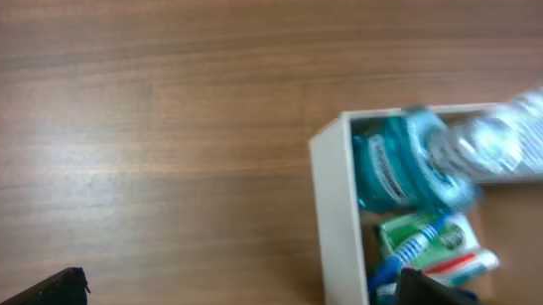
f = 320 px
Are my fingertips within 0.25 m of the bottle seen at [401, 170]? Format: JSON
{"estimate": true}
